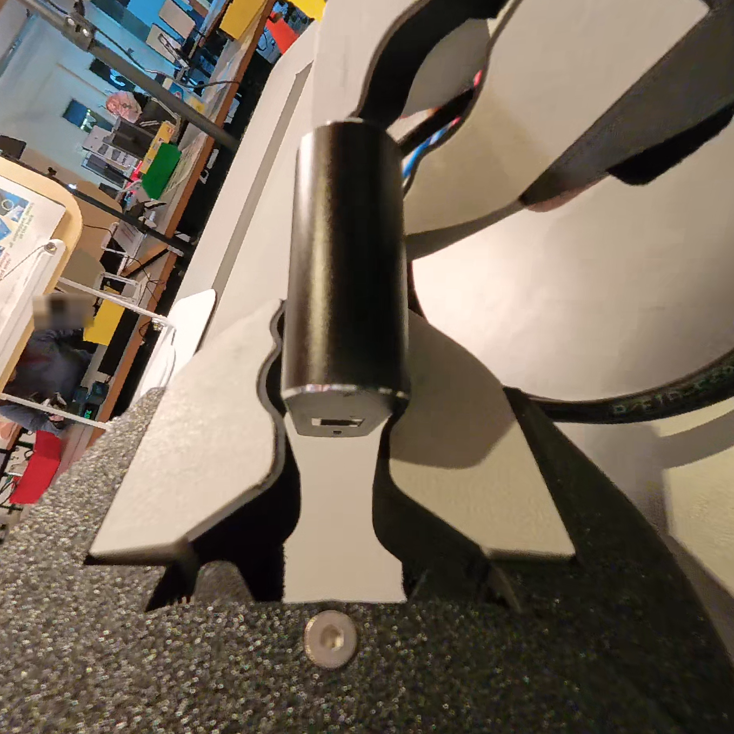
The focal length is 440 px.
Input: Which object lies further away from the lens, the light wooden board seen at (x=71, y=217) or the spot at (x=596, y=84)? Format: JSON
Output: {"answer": "light wooden board seen at (x=71, y=217)"}
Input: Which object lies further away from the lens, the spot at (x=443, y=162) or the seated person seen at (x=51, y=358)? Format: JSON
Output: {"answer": "seated person seen at (x=51, y=358)"}
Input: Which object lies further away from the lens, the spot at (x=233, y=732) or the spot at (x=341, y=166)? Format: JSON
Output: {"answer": "spot at (x=341, y=166)"}
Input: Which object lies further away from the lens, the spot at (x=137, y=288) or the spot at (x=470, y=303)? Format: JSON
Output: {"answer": "spot at (x=137, y=288)"}
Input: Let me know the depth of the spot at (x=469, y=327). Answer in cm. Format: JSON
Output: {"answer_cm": 19.9}
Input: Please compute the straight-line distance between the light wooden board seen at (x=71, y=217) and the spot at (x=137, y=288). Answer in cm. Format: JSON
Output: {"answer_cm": 146.6}
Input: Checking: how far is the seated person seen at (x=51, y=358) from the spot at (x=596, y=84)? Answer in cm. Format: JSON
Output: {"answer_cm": 233.2}
